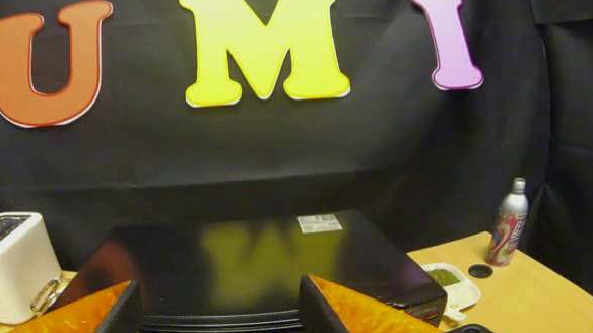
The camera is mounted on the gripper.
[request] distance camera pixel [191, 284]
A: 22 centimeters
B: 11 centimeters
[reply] A
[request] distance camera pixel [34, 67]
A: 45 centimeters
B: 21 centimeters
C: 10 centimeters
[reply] A
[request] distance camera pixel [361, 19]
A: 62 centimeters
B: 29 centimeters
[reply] A
